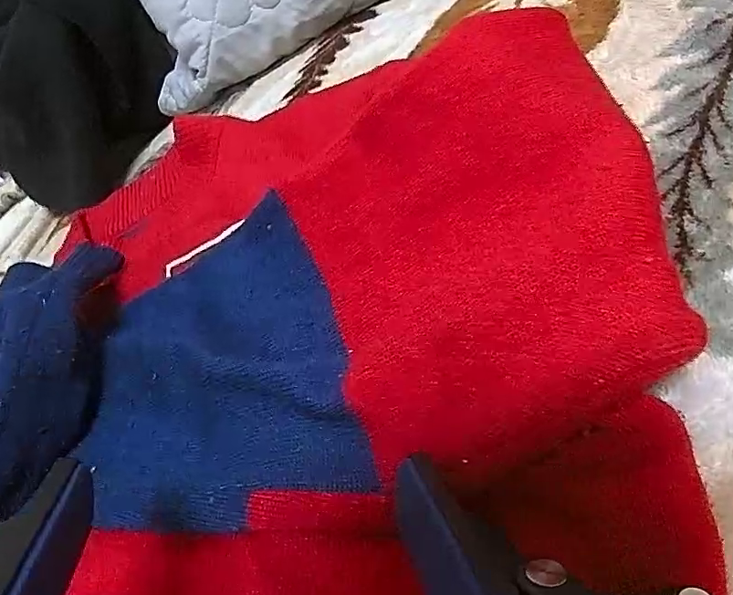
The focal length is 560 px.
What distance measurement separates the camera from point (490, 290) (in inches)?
4.87

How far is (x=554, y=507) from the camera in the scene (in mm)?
99

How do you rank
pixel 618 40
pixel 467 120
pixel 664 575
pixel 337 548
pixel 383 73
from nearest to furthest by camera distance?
pixel 664 575 < pixel 337 548 < pixel 467 120 < pixel 618 40 < pixel 383 73

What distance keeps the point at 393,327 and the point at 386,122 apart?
0.244 feet

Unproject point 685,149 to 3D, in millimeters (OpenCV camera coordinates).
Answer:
(96, -43, 143)

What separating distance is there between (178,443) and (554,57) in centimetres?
16.6

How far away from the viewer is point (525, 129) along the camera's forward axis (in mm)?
147

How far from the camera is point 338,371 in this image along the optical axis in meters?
0.14

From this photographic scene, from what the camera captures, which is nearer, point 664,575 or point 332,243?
point 664,575

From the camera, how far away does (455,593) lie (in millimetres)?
80

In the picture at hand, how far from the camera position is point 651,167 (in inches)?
4.91

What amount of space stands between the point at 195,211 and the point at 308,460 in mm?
160

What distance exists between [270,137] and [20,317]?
0.14 meters

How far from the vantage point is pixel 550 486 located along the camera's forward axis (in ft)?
0.33

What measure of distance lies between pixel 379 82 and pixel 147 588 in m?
0.20

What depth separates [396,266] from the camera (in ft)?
0.49

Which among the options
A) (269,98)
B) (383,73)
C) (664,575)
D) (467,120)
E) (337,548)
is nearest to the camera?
(664,575)

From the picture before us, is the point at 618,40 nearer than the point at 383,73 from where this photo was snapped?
Yes

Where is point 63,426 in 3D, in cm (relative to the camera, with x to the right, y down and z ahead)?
(-11.0, 4.8, 18.1)

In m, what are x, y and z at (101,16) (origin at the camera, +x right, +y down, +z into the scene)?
(-0.192, -0.222, 0.361)

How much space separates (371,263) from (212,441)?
6.7 cm

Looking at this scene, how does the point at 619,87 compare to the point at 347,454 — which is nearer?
the point at 347,454

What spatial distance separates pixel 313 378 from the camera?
143 millimetres
